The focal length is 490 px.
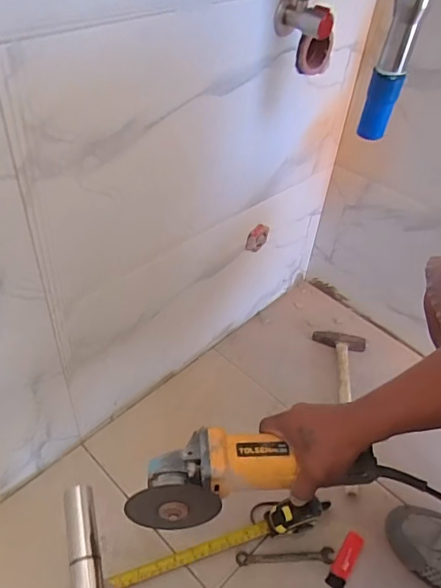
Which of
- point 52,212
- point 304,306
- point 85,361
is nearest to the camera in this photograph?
point 52,212

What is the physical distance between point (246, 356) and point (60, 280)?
45.9 cm

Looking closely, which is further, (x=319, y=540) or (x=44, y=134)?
(x=319, y=540)

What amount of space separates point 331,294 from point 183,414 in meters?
0.43

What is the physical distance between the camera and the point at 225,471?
530mm

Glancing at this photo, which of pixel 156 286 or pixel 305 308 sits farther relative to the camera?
pixel 305 308

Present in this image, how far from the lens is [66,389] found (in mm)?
684

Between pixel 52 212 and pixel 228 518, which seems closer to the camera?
pixel 52 212

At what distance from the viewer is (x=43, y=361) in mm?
614

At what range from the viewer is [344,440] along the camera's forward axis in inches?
20.01

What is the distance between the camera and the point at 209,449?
533 mm

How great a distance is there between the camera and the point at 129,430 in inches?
32.53

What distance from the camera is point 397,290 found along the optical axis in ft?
3.17

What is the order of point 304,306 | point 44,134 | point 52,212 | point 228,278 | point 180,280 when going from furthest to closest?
point 304,306 > point 228,278 > point 180,280 > point 52,212 > point 44,134

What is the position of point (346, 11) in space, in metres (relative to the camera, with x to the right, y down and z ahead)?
(0.196, -0.442, 0.763)

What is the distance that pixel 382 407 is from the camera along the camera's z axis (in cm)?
50.2

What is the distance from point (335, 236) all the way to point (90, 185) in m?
0.60

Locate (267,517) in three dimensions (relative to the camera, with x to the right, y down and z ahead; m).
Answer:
(0.068, 0.324, 0.708)

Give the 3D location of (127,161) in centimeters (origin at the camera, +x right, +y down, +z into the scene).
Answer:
(-10.5, -15.0, 54.5)

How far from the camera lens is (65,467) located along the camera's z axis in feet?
2.50

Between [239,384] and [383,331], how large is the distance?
12.87 inches

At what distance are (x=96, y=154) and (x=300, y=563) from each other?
23.70 inches

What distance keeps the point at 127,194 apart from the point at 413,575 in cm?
63.0
